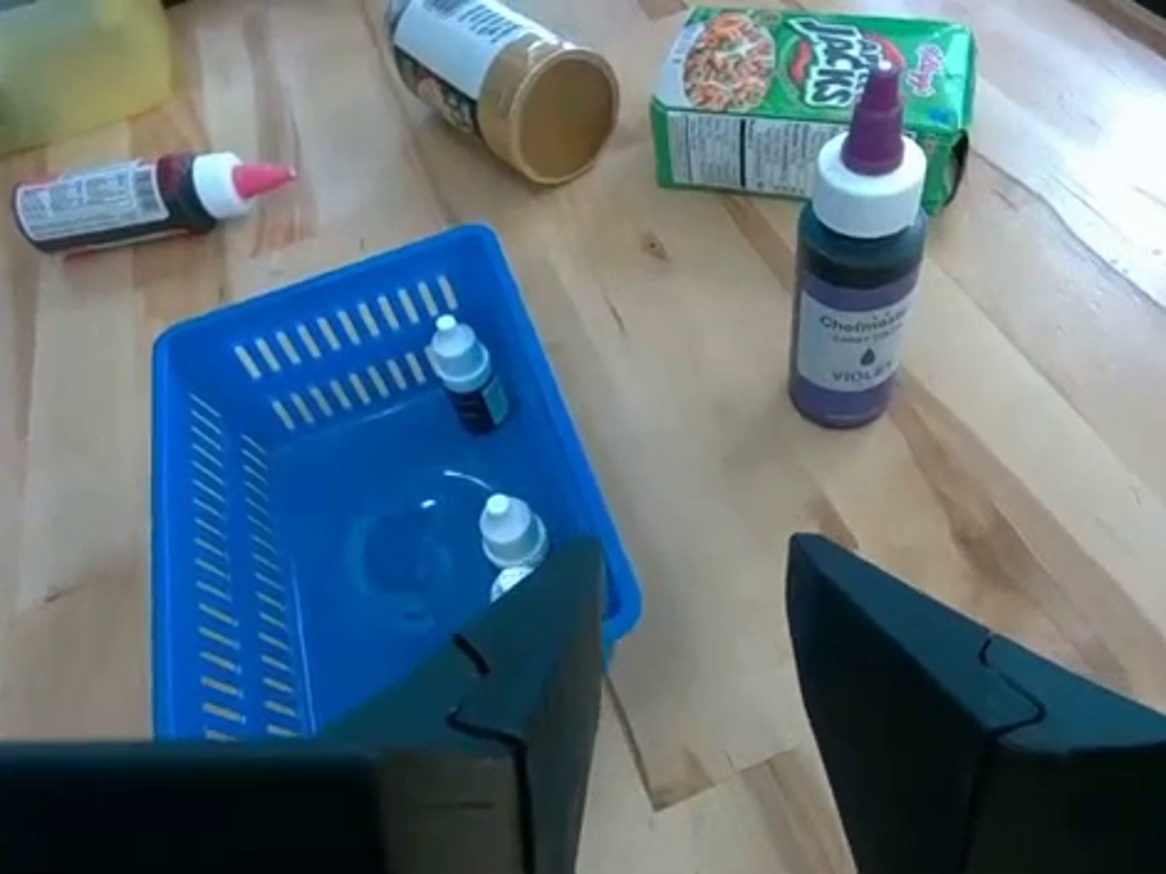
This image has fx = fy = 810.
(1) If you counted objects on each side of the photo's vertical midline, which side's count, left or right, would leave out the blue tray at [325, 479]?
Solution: right
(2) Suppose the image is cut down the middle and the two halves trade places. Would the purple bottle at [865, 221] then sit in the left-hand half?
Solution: yes
